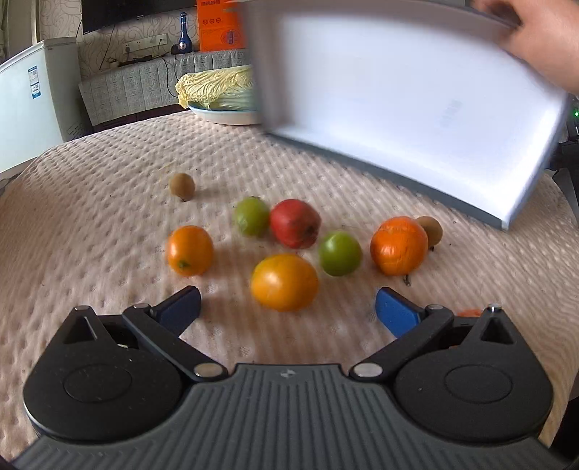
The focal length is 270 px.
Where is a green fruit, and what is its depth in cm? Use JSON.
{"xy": [340, 252], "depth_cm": 15.4}
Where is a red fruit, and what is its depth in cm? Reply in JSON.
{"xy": [294, 222], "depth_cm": 17.0}
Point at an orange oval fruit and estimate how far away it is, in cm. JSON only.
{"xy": [190, 245], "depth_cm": 15.3}
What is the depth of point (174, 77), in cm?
135.5
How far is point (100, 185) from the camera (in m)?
0.252
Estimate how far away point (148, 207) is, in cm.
22.3
